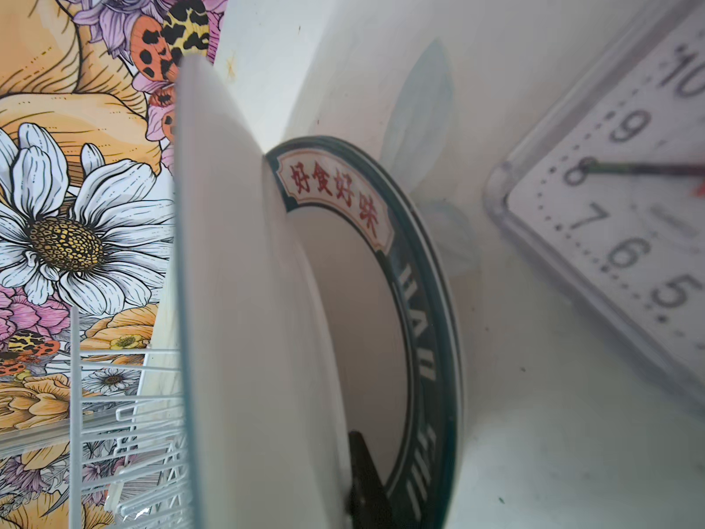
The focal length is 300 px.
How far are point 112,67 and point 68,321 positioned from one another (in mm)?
433

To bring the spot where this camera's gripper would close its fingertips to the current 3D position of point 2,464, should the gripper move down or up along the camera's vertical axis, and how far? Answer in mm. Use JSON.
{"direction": "down", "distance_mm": 390}

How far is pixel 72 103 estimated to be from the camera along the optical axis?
0.968 feet

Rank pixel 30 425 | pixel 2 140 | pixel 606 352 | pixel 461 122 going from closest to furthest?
pixel 606 352 < pixel 461 122 < pixel 2 140 < pixel 30 425

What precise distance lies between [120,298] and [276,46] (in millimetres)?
513

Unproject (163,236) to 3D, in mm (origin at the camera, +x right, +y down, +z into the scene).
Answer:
(-311, -41, 462)

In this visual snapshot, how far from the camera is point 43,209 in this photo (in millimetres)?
346

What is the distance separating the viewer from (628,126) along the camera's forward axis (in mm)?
67

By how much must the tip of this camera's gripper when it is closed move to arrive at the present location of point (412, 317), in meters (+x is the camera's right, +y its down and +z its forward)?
(0.028, -0.039, 0.006)

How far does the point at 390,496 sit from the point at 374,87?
162 millimetres

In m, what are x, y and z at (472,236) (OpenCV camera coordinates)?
(0.042, -0.009, 0.110)

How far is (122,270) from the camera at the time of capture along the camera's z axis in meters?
0.47

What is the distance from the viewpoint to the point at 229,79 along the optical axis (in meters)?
0.28

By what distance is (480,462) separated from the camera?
0.10 metres

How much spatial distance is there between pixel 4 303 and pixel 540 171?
0.67 m

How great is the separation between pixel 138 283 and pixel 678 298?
63.0cm

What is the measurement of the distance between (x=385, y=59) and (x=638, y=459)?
0.518 feet

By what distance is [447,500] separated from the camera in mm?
79

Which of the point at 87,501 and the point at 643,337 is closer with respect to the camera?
the point at 643,337

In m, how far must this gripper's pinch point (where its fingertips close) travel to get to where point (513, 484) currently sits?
0.06

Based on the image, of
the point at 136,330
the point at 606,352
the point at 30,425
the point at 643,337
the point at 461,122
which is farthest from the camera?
the point at 30,425

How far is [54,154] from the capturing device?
1.036ft

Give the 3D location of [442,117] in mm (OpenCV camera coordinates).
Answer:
(34, -52, 120)

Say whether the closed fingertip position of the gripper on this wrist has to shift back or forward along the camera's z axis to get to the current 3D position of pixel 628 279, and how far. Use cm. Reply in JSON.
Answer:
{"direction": "back", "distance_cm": 2.7}

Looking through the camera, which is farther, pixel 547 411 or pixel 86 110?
pixel 86 110

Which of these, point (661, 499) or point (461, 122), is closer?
point (661, 499)

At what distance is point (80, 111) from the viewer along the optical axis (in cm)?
30.3
